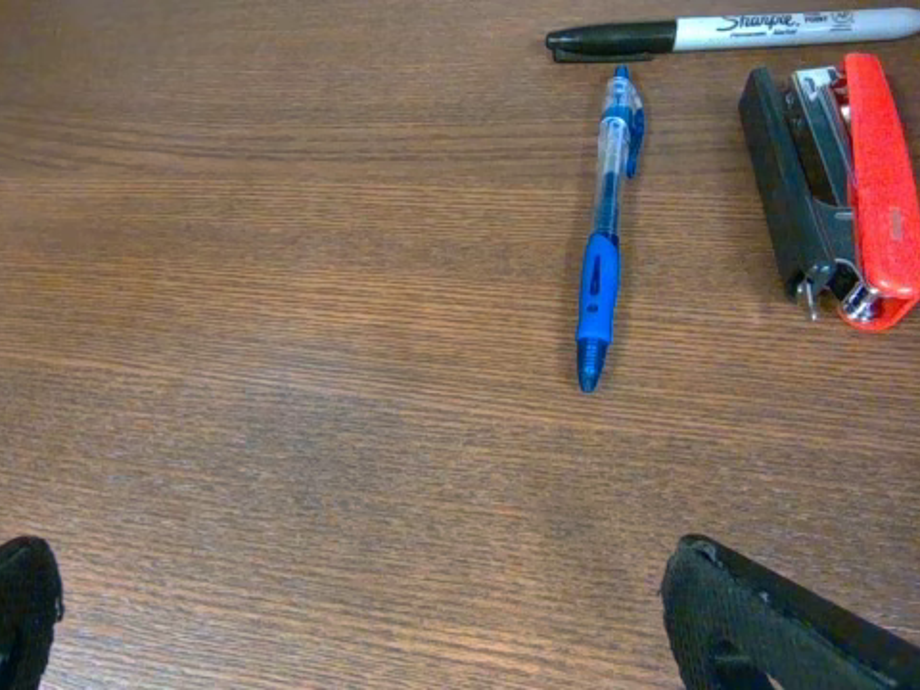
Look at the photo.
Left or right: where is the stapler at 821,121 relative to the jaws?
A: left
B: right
B
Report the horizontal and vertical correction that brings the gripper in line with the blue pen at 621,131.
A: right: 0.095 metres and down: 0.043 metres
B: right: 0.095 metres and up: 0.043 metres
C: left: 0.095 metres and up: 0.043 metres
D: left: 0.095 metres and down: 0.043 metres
B
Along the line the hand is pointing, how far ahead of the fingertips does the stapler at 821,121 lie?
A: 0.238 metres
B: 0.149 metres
B
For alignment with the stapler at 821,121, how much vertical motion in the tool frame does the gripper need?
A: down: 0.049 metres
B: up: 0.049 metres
B
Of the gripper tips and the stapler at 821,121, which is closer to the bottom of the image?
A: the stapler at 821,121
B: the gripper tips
B
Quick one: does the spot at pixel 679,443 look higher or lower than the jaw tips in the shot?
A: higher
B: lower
A
